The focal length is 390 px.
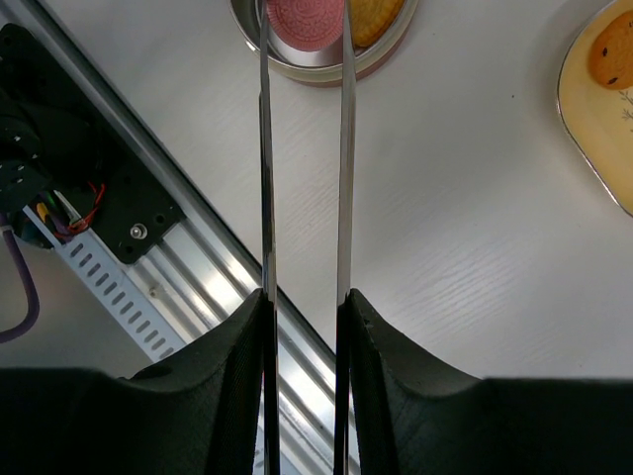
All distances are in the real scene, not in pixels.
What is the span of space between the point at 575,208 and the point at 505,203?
0.04 meters

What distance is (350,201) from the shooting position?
0.29 m

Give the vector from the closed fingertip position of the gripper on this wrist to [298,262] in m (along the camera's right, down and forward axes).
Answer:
(-0.011, -0.003, 0.158)

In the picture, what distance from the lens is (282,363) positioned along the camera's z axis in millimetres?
328

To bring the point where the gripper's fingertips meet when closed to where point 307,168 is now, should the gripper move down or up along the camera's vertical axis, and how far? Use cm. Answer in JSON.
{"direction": "up", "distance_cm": 7.4}

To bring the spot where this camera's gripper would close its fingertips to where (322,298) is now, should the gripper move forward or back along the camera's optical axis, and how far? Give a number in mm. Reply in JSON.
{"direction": "forward", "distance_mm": 160}

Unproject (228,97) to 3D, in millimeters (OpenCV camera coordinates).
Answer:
(-65, -107, 288)

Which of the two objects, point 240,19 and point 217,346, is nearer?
point 217,346

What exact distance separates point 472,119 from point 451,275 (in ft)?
0.37

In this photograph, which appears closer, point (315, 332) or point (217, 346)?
point (217, 346)

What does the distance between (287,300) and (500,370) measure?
176 mm

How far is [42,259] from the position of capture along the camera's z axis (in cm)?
34.8

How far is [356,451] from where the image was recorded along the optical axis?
1.091 feet

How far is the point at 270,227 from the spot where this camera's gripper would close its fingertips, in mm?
159

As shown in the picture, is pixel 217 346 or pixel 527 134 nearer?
pixel 217 346

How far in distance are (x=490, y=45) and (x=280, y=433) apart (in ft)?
1.13

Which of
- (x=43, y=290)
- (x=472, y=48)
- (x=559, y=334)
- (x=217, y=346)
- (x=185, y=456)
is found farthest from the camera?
(x=43, y=290)

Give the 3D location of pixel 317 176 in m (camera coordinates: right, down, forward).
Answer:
(0.001, -0.048, 0.289)

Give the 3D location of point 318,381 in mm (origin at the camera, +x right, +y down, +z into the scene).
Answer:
(2, 118, 325)

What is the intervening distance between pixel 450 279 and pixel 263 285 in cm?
14.0

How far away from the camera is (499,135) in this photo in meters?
0.26

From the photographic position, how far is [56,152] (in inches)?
10.16

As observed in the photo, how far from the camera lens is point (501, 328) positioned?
29.0 cm

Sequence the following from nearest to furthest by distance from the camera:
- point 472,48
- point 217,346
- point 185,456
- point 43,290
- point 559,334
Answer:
point 185,456 → point 217,346 → point 472,48 → point 559,334 → point 43,290

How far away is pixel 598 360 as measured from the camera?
0.28m

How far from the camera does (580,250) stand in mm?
269

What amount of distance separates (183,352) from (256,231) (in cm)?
22.5
